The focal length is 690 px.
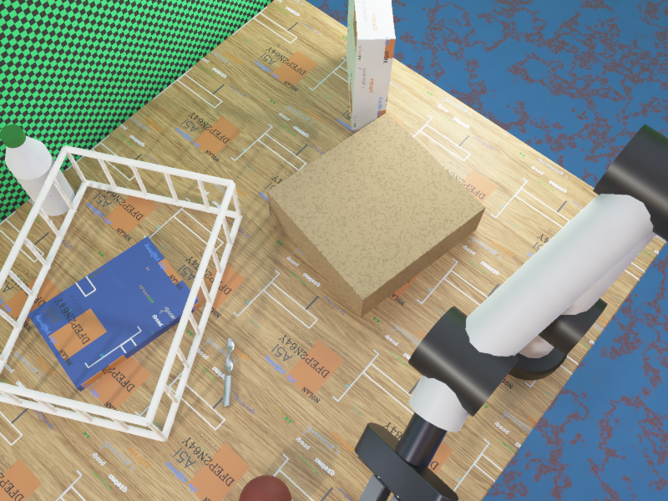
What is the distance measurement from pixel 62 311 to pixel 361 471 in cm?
47.8

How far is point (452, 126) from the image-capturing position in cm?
116.3

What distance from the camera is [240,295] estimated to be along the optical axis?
1021 mm

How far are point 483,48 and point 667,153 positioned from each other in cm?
161.1

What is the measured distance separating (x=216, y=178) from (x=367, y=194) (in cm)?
22.2

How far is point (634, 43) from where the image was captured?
2177mm

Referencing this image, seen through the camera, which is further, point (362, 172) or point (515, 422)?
point (362, 172)

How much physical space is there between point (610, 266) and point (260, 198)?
575 millimetres

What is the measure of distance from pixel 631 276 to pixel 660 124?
3.916ft

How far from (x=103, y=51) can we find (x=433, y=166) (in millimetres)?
530

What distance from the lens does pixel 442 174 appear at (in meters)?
1.04

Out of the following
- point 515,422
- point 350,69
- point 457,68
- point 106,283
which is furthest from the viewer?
point 457,68

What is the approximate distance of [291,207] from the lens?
1.01m

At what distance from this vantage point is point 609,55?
2.15 metres

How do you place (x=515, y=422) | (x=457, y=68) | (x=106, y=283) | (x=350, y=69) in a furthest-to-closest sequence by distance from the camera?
(x=457, y=68), (x=350, y=69), (x=106, y=283), (x=515, y=422)

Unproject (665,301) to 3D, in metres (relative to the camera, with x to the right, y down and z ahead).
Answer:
(0.860, 0.133, 1.787)

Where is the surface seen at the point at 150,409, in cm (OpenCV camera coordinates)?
(-22.4, 19.4, 83.9)

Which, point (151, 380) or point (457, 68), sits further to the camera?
point (457, 68)

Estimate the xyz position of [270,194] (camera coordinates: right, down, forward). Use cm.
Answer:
(-9.4, -8.2, 101.7)

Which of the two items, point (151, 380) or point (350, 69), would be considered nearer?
point (151, 380)

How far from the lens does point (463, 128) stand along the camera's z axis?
116.2cm

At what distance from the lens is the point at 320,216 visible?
1002mm

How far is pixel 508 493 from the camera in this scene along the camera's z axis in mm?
1572
